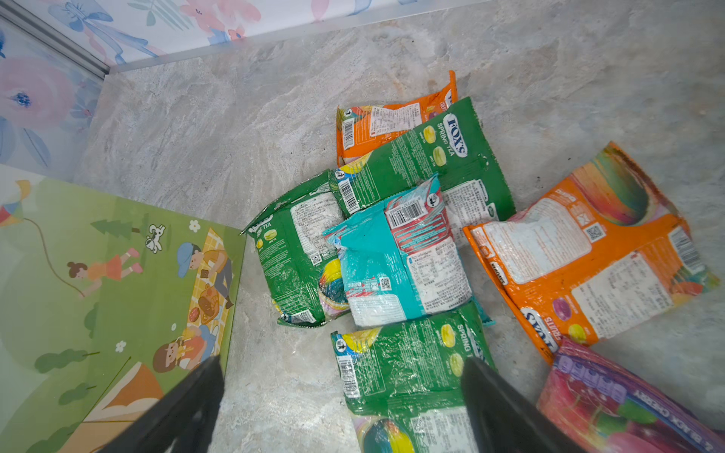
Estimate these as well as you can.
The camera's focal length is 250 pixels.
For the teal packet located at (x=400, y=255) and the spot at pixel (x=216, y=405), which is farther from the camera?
the teal packet located at (x=400, y=255)

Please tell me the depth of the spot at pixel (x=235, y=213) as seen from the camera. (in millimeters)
387 mm

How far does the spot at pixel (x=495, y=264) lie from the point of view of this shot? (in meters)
0.234 m

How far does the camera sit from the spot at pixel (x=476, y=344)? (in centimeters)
22.3 cm

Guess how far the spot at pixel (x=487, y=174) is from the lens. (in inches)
10.2 in

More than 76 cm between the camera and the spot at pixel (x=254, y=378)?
nope

